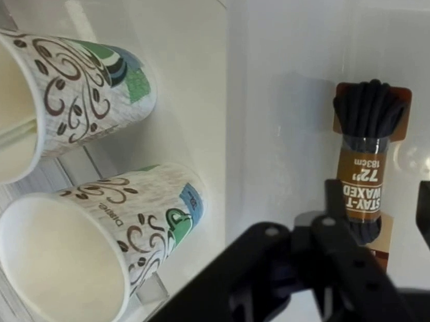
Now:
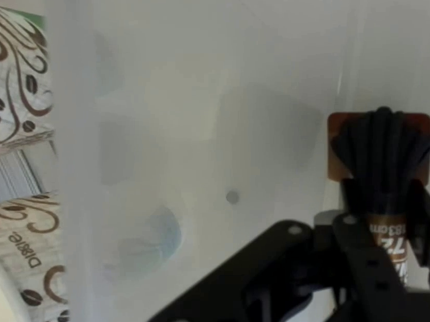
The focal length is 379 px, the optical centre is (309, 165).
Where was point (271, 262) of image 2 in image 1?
on the gripper
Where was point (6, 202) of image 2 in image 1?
[84, 185]
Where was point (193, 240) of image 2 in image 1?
[212, 212]
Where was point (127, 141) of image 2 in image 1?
[152, 137]
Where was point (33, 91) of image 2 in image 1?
[97, 100]
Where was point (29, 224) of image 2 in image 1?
[108, 198]
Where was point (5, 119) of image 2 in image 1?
[82, 122]
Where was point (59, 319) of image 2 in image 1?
[138, 263]
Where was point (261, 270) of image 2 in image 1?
on the gripper
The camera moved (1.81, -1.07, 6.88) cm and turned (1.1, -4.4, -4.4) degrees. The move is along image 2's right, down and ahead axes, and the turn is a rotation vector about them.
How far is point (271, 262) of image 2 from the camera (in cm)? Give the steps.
Same point in image 1: it moves with the camera, so can't triangulate
Depth ≈ 10.4 cm
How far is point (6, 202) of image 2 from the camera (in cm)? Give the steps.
Same point in image 1: (84, 185)
Lens distortion: small
Corrected for the turn = (84, 185) rotated by (-1.1, 4.4, 4.4) degrees = (120, 176)
Shift in x = 120 − 6 = 114 px
Pixels from centre = 120 − 309 = -189 px
Depth = (focal length × move right − pixels from centre × move ahead) ÷ shift = (379 × 1.81 − (-189) × 6.88) ÷ 114 = (685.99 − (-1300.32)) ÷ 114 = 1986.31 ÷ 114 = 17.4 cm
